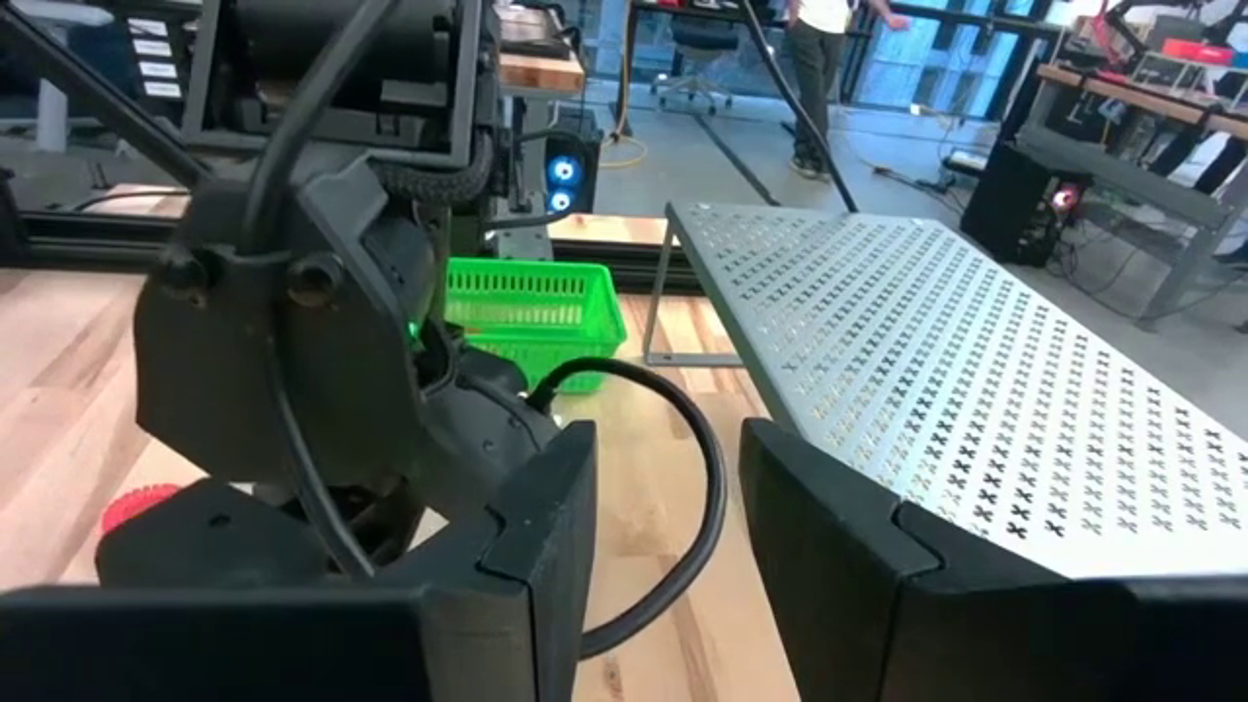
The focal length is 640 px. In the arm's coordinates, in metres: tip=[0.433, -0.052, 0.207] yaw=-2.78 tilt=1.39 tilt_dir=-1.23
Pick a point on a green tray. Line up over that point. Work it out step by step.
Green tray: at (535, 309)
Going straight down, the gripper lands: below the picture
Offset right in the picture ~ -0.067 m
Offset up in the picture ~ 0.387 m
Picture right, in the arm's axes = (cos(yaw), sin(yaw)) = (cos(-2.78), sin(-2.78)) = (-0.935, -0.354)
Picture up, in the arm's axes = (-sin(yaw), cos(yaw)) = (0.354, -0.935)
Move = offset right * picture right + offset up * picture up = -0.067 * (-0.935, -0.354) + 0.387 * (0.354, -0.935) = (0.200, -0.338) m
Target = tip + move = (0.433, -0.052) + (0.200, -0.338) = (0.633, -0.390) m
Length of the move = sqrt(0.200**2 + (-0.338)**2) = 0.393 m
Lined up already (within 0.02 m)? 0.393 >= 0.02, so no
